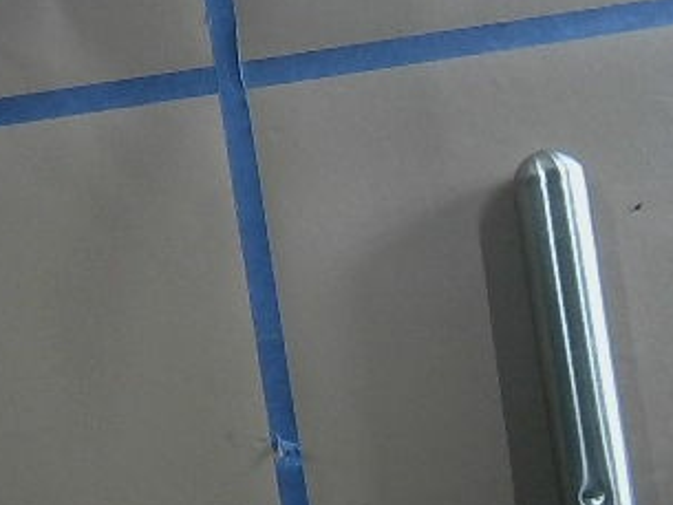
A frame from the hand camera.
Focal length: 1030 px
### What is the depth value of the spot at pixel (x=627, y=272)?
14.6 inches

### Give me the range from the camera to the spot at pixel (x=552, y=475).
14.4 inches

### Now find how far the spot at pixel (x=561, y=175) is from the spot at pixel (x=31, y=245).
7.3 inches

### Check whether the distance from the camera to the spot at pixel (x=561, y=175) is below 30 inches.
Yes

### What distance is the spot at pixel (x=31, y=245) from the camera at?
14.1 inches

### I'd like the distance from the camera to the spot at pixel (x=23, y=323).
14.0 inches

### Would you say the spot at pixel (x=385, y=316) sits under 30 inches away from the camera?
Yes

